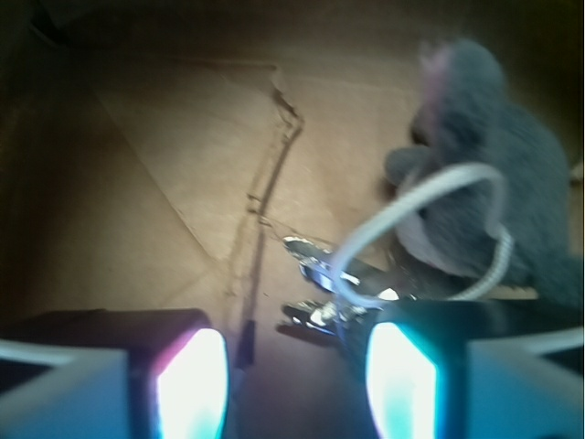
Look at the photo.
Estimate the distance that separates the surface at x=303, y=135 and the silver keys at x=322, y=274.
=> 4.8 centimeters
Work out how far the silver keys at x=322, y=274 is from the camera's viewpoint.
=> 9.6 centimeters
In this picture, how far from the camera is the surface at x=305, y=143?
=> 10.4 centimeters
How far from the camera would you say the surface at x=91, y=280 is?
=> 9.5 centimeters
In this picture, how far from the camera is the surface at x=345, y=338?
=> 9.1 centimeters
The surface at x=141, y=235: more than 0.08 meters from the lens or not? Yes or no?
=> Yes
